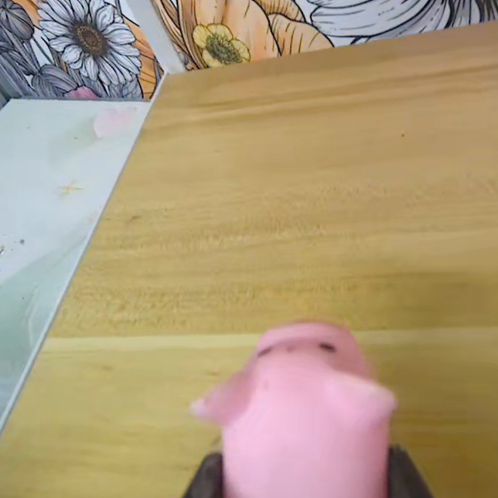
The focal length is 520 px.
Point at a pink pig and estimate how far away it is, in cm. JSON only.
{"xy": [300, 412], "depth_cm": 8.2}
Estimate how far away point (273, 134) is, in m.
0.212
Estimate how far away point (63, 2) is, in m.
0.554
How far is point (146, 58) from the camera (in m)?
0.566
